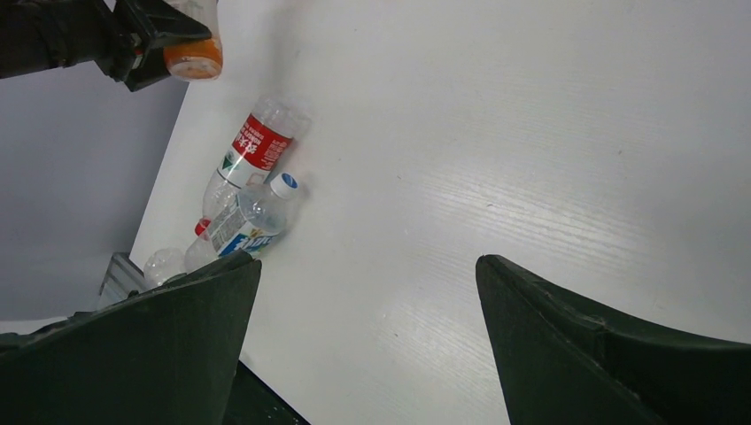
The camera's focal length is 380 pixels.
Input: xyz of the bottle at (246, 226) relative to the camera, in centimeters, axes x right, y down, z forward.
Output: [-15.3, 1.9, 46.5]
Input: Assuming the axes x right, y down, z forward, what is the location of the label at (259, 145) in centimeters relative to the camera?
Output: [-14.6, -8.4, 49.0]
